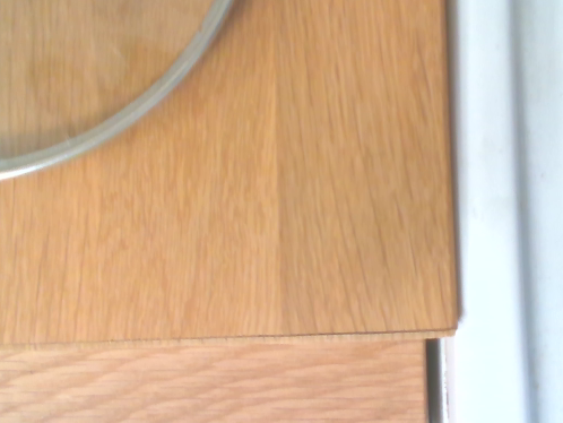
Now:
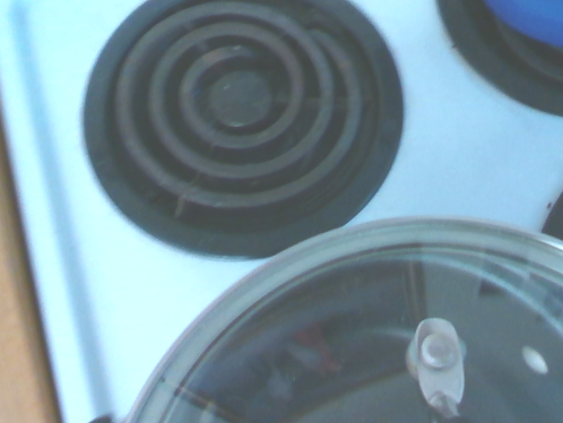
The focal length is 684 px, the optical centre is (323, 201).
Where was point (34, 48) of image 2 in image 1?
out of view
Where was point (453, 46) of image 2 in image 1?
out of view
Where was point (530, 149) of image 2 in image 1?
out of view
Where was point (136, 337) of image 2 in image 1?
out of view
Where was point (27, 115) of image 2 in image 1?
out of view
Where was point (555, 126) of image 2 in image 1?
out of view
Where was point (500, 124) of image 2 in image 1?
out of view
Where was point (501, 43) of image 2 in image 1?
out of view
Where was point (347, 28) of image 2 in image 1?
out of view
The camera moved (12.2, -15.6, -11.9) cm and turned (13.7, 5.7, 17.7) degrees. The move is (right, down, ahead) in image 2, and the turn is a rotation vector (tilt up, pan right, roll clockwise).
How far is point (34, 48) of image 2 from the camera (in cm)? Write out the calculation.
Same point in image 1: out of view, so can't triangulate
Depth by eye ≈ 41.1 cm
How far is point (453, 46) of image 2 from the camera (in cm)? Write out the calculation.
Same point in image 1: out of view, so can't triangulate
Depth by eye ≈ 41.1 cm
